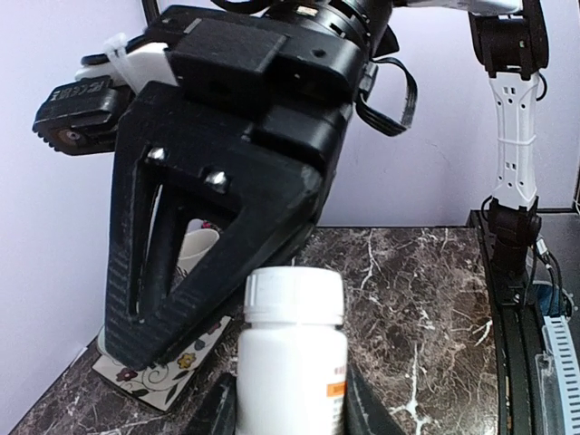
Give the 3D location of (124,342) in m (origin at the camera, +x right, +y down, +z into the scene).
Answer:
(-0.047, 0.036, 0.079)

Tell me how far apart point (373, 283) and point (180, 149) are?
1.648 ft

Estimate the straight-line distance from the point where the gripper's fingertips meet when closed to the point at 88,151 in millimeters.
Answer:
136

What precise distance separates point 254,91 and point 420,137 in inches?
25.24

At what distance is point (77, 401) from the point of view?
0.39 meters

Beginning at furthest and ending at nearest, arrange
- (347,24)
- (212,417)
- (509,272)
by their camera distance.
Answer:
1. (509,272)
2. (347,24)
3. (212,417)

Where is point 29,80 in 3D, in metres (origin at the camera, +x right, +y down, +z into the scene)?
(-0.492, -0.269, 0.422)

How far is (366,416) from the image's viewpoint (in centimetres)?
6.3

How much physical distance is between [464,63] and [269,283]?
0.65m

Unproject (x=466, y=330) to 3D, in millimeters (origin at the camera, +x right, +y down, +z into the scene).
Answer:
(267, 162, 379)

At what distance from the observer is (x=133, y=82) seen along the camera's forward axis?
11.3 cm

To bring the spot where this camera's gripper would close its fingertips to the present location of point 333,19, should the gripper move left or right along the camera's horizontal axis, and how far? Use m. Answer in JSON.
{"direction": "right", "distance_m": 0.018}

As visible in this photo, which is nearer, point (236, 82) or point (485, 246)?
point (236, 82)

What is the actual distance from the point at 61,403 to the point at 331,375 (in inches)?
23.08

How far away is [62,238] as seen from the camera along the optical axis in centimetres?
51.5

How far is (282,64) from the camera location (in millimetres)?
69

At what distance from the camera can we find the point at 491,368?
0.31 m

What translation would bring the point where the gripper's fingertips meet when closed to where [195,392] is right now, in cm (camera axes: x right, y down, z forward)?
(-13.0, 20.0, 30.2)

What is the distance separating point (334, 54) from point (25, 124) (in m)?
0.63

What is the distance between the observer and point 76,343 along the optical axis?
1.699 feet

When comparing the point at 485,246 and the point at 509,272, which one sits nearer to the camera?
the point at 509,272

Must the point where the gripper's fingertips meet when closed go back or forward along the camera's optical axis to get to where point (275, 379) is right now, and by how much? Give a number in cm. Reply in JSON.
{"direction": "back", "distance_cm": 2.0}

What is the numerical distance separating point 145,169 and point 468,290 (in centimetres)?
51.7

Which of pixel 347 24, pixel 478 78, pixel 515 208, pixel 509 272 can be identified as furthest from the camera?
pixel 478 78

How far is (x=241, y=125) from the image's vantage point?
0.262 ft

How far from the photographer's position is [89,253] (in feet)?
1.88

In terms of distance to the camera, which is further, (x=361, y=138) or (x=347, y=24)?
(x=361, y=138)
